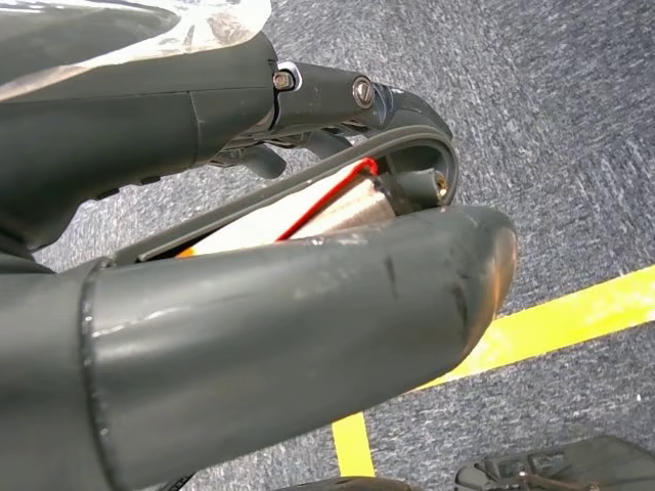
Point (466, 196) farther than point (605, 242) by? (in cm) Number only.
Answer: 9.6
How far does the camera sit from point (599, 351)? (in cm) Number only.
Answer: 42.9
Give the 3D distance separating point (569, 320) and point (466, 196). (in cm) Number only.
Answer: 18.5
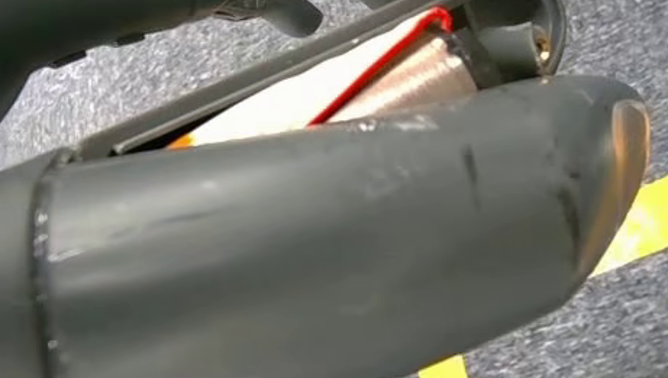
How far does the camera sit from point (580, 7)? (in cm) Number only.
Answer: 51.5
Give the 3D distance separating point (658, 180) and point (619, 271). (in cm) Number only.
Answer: 7.8
